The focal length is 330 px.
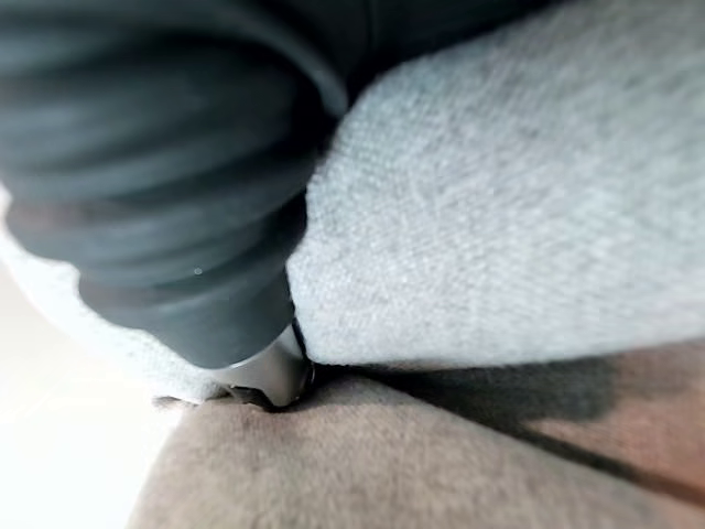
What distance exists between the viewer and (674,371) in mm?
66

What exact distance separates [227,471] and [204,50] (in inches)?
2.98

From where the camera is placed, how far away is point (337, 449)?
6.9 centimetres

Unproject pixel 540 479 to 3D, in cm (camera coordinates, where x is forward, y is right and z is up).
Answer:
(6.2, 3.6, -3.8)

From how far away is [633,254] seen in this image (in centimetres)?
5.0

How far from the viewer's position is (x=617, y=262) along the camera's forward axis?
0.166 feet

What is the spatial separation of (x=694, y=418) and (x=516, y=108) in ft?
0.22

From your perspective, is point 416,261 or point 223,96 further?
point 416,261

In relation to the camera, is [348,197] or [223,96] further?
[348,197]

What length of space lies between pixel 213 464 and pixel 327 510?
28 mm

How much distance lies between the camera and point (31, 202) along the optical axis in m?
0.05

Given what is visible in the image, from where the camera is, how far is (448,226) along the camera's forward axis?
0.06 metres

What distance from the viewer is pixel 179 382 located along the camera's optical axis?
0.278ft

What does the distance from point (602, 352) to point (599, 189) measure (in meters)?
0.03

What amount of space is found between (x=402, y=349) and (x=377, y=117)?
45mm

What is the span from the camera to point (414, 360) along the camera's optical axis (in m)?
0.07

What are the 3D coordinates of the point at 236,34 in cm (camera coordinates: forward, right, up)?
(4.1, -1.3, 3.0)

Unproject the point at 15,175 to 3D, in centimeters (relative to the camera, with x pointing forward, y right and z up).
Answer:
(4.4, -4.5, 1.4)

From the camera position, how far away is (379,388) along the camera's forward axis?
0.252 ft

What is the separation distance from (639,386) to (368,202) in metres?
0.07
